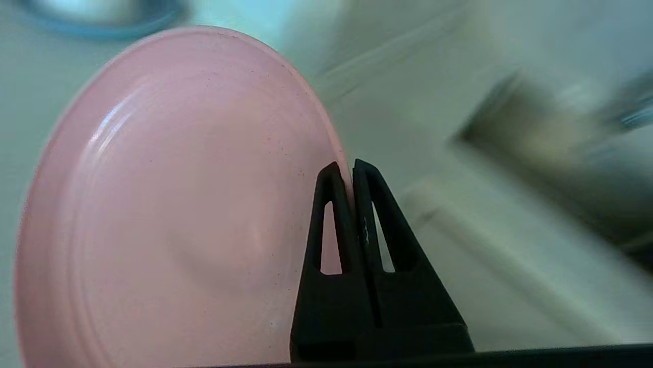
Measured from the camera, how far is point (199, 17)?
0.508 meters

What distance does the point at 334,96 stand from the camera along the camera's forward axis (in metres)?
0.465

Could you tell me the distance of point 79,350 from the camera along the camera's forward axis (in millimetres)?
174

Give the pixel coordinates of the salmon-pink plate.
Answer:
(168, 204)

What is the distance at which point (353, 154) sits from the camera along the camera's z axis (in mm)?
426
